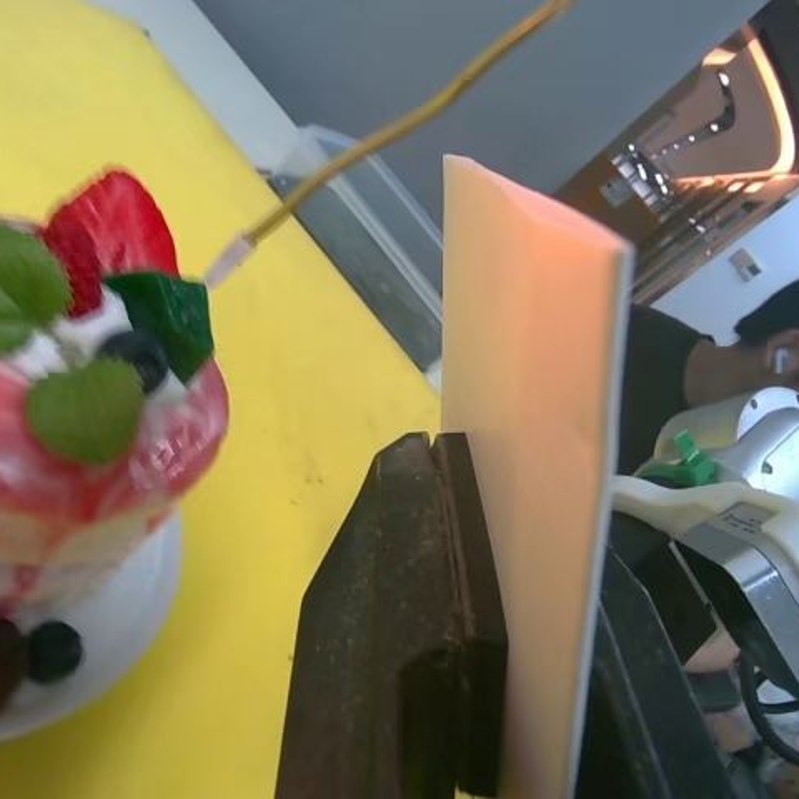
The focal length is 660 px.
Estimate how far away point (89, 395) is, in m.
0.114
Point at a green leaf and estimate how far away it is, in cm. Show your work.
Pixel: (82, 411)
Endpoints: (32, 433), (143, 397)
Apparent span = sqrt((143 - 32)**2 + (433 - 397)**2) = 117 px
Real span ~ 2.0 cm
Depth = focal length * real span / apparent span = 660 * 2.0 / 117 = 11.3 cm
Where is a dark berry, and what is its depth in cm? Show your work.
Pixel: (55, 648)
Endpoints: (55, 621), (55, 681)
Apparent span = 681 - 621 = 60 px
Real span ~ 1.2 cm
Depth = focal length * real span / apparent span = 660 * 1.2 / 60 = 13.2 cm
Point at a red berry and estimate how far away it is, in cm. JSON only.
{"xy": [67, 237], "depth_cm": 13.3}
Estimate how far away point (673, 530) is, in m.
0.189
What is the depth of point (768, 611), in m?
0.153
